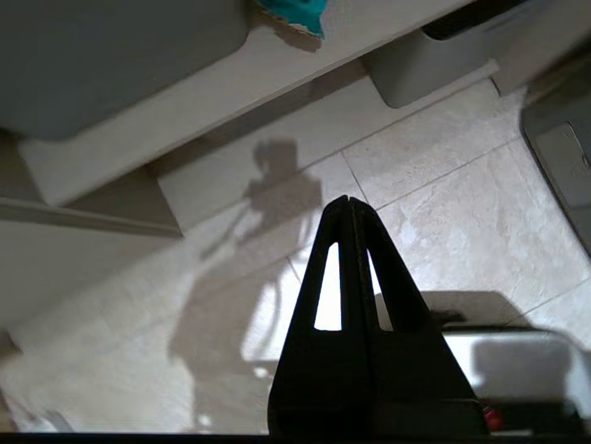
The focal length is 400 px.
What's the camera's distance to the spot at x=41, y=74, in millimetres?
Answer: 294
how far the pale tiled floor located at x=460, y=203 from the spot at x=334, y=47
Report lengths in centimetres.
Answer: 54.2
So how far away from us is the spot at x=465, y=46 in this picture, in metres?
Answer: 0.590
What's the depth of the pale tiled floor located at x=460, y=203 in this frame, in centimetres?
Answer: 83.3
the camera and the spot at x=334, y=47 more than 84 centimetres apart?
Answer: no
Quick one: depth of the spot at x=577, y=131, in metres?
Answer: 0.672
